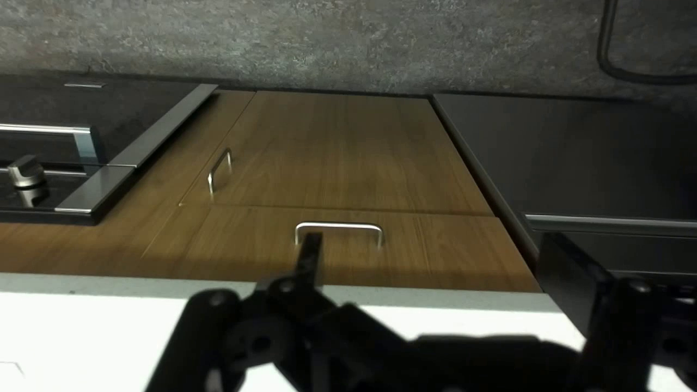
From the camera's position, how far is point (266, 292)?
4.52 inches

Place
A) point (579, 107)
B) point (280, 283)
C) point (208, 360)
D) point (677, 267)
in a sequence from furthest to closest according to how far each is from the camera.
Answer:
point (579, 107)
point (677, 267)
point (280, 283)
point (208, 360)

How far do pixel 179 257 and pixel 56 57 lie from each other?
1.030 metres

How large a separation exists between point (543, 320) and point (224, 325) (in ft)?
1.275

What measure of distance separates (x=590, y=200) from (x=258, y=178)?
1.605 ft

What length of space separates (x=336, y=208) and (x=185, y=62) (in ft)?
2.730

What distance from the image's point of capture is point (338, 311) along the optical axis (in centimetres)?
9.7

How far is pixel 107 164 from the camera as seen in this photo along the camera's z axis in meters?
0.617

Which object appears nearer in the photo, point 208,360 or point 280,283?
point 208,360

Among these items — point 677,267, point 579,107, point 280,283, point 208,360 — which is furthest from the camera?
point 579,107

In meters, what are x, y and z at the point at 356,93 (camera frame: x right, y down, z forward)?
(0.019, -0.293, 1.129)

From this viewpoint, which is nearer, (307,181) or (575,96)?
(307,181)

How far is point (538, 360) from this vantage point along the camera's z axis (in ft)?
0.293

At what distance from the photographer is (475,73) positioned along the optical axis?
42.76 inches

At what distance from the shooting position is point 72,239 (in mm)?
481

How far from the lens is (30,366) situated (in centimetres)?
43.5

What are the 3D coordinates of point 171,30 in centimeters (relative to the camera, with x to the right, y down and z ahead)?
(-48.6, -45.5, 109.2)

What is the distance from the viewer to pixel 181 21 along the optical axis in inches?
42.50

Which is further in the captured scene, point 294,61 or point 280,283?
point 294,61

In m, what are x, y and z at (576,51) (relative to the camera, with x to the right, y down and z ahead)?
(0.595, -0.382, 1.050)

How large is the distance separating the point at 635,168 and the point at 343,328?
758mm

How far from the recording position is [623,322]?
0.092 metres

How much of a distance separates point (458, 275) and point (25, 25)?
4.288ft
